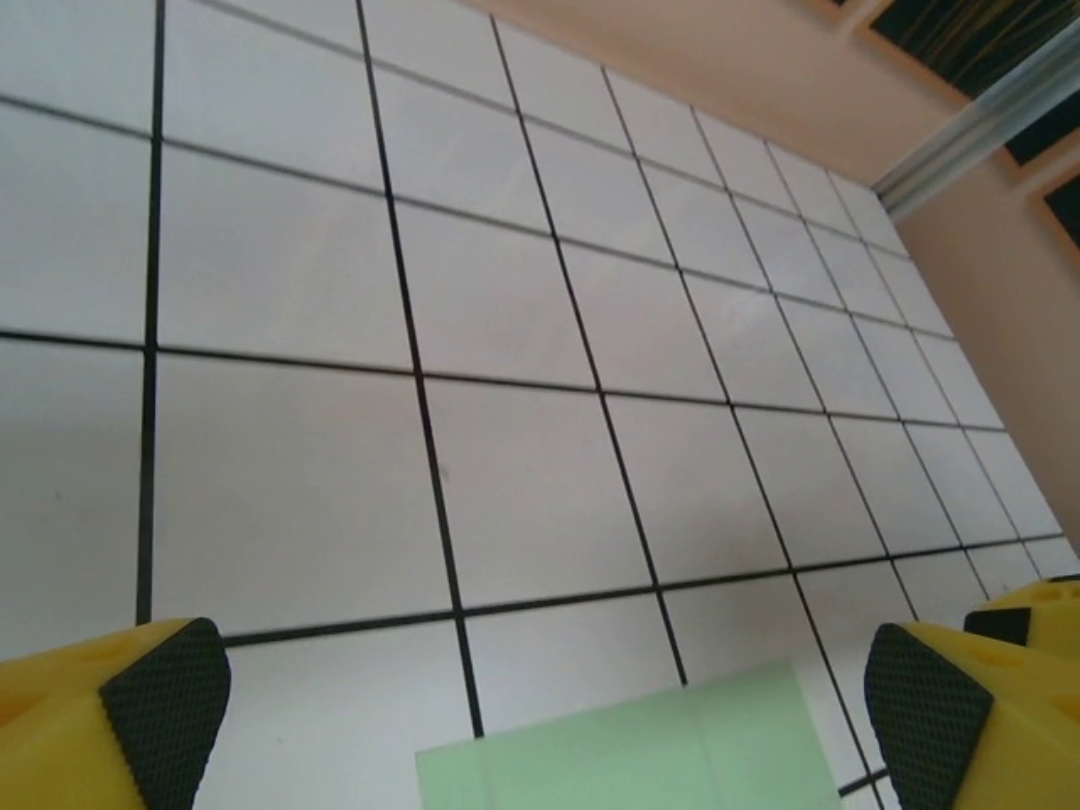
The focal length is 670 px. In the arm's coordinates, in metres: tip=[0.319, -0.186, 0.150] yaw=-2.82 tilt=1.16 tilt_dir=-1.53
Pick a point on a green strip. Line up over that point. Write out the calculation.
Green strip: pixel (729, 743)
Spot straight below the gripper: (281, 764)
Gap right in the image ≈ 0.180 m
Gap up in the image ≈ 0.020 m
Image right, in the arm's axes = (cos(yaw), sin(yaw)) = (cos(-2.82), sin(-2.82)) = (-0.949, -0.316)
Image up, in the arm's axes = (-sin(yaw), cos(yaw)) = (0.316, -0.949)
Move = gap right * image right + gap up * image up = 0.180 * (-0.949, -0.316) + 0.020 * (0.316, -0.949) = (-0.164, -0.076) m
New position = tip + move = (0.319, -0.186) + (-0.164, -0.076) = (0.155, -0.262) m
Distance to move = sqrt((-0.164)^2 + (-0.076)^2) = 0.181 m
Lined up before moving (within 0.02 m)? 0.181 >= 0.02, so no
